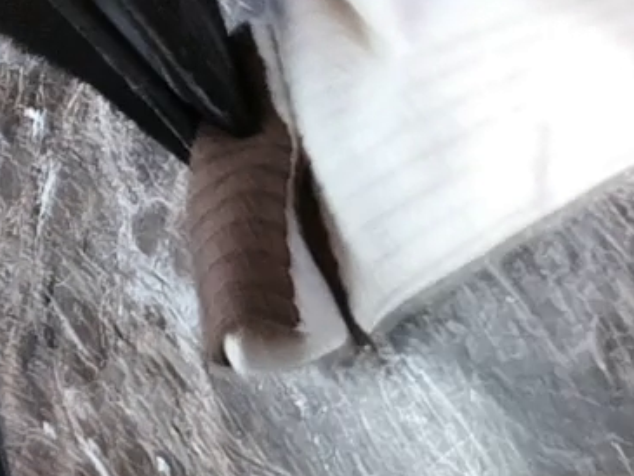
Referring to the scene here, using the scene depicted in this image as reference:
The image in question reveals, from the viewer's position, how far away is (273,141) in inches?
4.91

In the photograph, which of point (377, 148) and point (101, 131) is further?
point (101, 131)

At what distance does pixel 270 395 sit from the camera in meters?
0.129

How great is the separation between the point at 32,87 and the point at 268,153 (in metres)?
0.196

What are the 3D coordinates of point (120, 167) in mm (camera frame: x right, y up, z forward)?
(-65, 23, 188)

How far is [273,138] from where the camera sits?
0.410ft

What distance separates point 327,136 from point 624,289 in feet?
0.219

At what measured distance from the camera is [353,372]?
11.7 cm

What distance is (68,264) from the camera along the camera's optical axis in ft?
0.654

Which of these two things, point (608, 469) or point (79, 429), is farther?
point (79, 429)

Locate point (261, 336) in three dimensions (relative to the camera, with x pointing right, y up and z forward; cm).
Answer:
(-1.0, -1.7, 10.3)

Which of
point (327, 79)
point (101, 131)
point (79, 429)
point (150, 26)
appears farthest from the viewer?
point (101, 131)

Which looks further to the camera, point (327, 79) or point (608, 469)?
point (327, 79)

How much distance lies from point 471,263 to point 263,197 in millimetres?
41

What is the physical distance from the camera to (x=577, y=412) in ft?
0.288

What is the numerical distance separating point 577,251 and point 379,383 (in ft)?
0.149

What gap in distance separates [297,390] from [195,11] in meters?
0.080

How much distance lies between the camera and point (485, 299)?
0.103 metres

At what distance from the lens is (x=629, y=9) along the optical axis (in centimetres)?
9.1

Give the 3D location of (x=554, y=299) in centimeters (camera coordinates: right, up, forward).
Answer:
(4.0, -1.0, 9.4)

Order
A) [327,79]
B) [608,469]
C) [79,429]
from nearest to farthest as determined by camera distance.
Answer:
[608,469]
[327,79]
[79,429]

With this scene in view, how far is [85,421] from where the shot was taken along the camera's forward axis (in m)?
0.177

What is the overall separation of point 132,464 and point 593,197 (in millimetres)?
139
